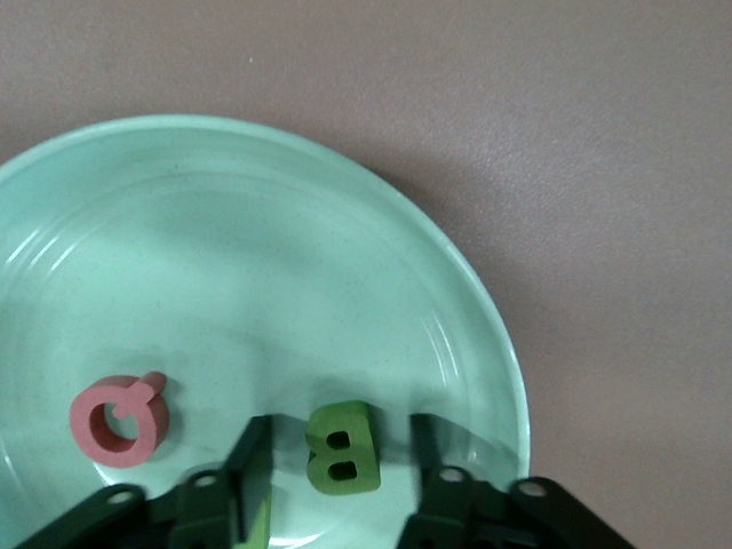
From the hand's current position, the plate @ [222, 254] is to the left.
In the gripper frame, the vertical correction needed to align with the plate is 0.069m up.
